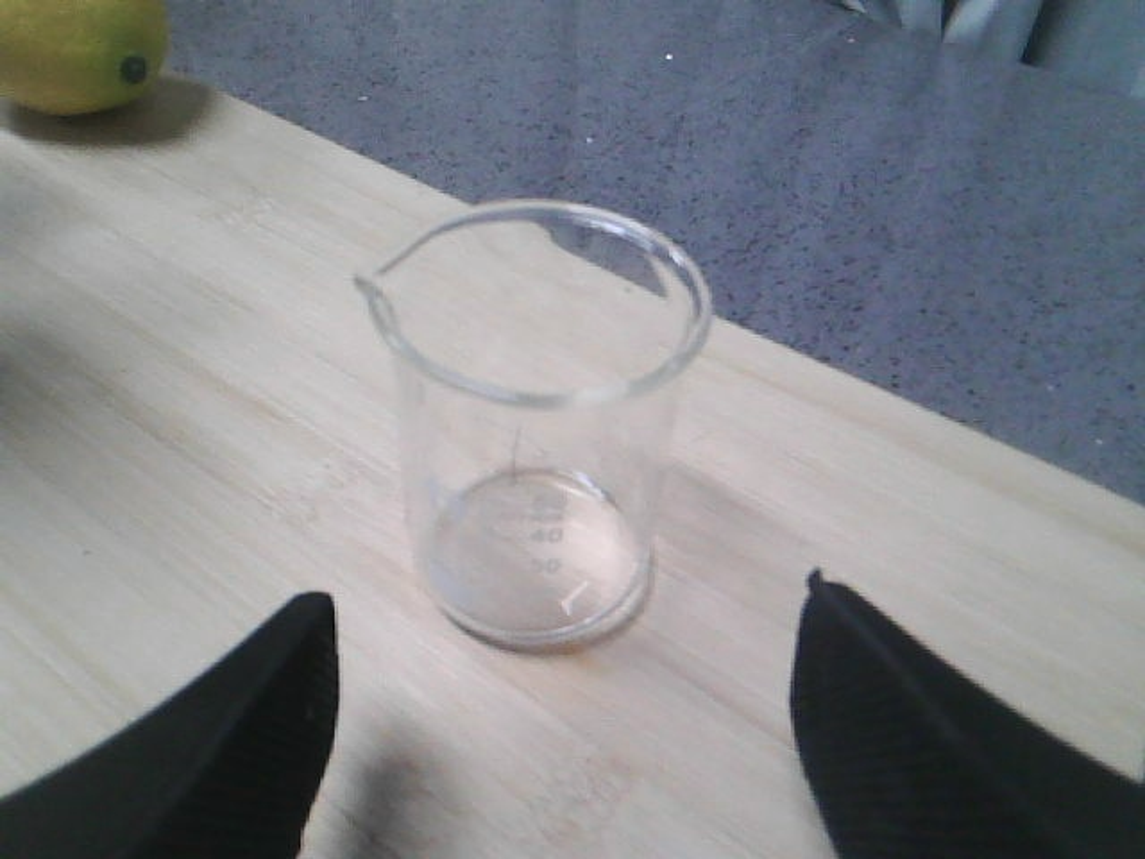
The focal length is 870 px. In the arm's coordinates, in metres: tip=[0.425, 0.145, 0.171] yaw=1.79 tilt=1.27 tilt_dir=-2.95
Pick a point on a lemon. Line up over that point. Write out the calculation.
Lemon: at (74, 54)
Going straight down, the gripper lands at: (570, 776)
Offset right in the picture ~ -0.140 m
Offset up in the picture ~ 0.189 m
Picture right, in the arm's axes = (cos(yaw), sin(yaw)) = (cos(1.79), sin(1.79)) = (-0.217, 0.976)
Picture up, in the arm's axes = (-sin(yaw), cos(yaw)) = (-0.976, -0.217)
Move = offset right * picture right + offset up * picture up = -0.140 * (-0.217, 0.976) + 0.189 * (-0.976, -0.217) = (-0.154, -0.178) m
Goal = tip + move = (0.425, 0.145) + (-0.154, -0.178) = (0.271, -0.033) m
Length of the move = sqrt((-0.154)**2 + (-0.178)**2) = 0.235 m
Lined up already (within 0.02 m)? 0.235 >= 0.02, so no
